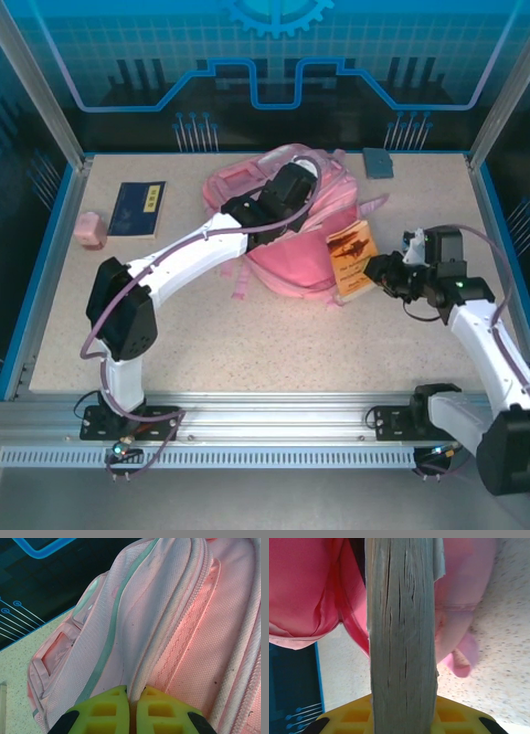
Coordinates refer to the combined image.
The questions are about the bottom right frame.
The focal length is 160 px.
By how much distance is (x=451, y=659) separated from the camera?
0.777ft

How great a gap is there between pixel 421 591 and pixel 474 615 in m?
0.181

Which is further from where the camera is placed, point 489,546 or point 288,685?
point 288,685

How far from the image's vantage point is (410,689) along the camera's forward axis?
0.056 meters

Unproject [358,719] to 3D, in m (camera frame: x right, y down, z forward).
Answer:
(-0.018, 0.036, 0.070)

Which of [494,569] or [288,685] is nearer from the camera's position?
[494,569]

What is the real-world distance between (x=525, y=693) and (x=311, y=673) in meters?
0.842

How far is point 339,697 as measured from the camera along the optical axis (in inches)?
22.99

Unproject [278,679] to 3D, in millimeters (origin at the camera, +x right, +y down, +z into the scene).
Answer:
(-526, 189, 705)

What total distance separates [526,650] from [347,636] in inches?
17.50

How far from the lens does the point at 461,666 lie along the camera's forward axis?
22.8cm

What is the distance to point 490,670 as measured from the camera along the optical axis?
7.96 inches

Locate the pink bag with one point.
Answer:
(304, 591)

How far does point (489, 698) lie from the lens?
8.03 inches

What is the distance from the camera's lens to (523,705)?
0.178 meters

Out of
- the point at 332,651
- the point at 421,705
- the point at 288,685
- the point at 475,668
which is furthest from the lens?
the point at 288,685

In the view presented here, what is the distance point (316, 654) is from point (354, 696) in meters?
0.405

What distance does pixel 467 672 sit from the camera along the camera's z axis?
22.4 centimetres
